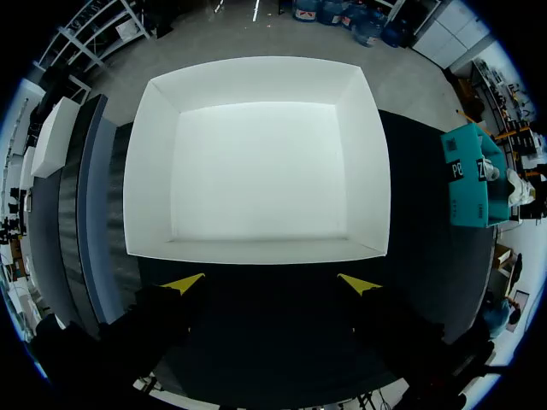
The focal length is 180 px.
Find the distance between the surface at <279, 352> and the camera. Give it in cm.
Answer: 34.4 cm
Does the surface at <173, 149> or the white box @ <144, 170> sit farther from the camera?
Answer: The surface at <173, 149>
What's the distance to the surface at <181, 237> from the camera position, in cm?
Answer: 34.5 cm
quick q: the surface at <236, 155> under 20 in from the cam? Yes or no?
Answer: Yes
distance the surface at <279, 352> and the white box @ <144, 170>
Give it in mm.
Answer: 492 mm
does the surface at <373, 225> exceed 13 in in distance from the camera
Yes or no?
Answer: No
